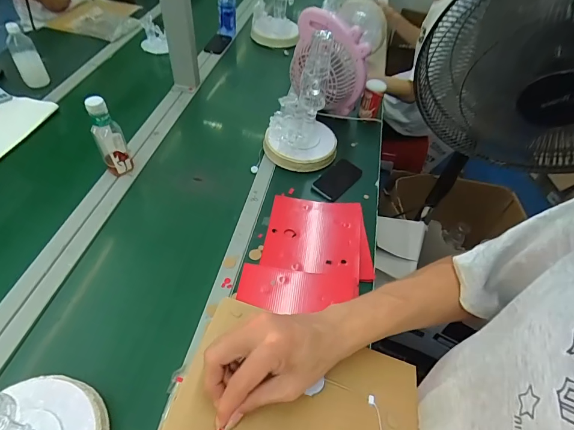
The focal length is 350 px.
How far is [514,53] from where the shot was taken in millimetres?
547

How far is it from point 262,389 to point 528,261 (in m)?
0.26

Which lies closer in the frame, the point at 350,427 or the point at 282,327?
the point at 282,327

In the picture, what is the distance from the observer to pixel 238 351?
0.29 meters

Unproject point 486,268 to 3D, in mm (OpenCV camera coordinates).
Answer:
(195, 52, 346)

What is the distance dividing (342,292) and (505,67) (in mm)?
486

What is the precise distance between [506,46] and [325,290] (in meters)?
0.51

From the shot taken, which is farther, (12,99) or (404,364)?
(12,99)

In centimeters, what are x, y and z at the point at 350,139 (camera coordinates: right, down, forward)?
(22.0, -26.4, 123.2)

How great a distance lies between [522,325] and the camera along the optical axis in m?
0.25

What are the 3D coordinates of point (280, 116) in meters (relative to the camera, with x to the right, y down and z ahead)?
(-0.019, -0.289, 1.043)

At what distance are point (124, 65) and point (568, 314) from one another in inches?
69.68

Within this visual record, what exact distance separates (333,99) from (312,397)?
935mm

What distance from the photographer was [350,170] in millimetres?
1012

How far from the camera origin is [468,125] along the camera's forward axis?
2.257 feet

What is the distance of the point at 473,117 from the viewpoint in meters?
0.64

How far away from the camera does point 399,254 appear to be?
3.182 feet

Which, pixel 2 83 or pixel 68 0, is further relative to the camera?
pixel 68 0

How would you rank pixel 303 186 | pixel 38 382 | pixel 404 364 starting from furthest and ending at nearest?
1. pixel 303 186
2. pixel 38 382
3. pixel 404 364

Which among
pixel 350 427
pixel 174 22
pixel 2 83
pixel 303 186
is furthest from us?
pixel 2 83

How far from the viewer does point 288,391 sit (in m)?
0.29

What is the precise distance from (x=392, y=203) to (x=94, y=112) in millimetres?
1053

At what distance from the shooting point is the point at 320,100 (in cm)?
92.1
